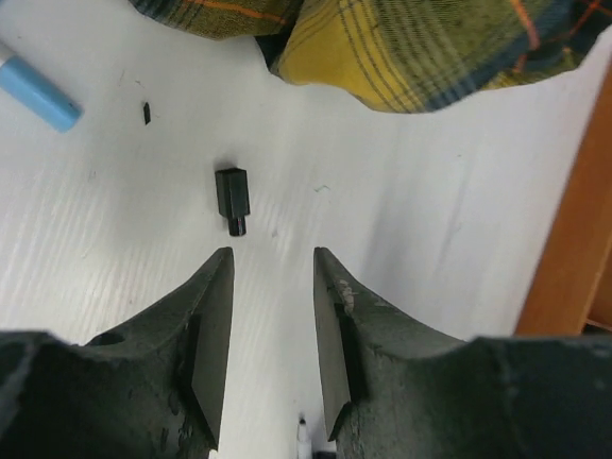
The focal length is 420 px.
The blue cap at 18,79 is how far from the camera?
Answer: approx. 150 millimetres
I'd like to know the width of the blue cap at 18,79.
Answer: approx. 12 millimetres
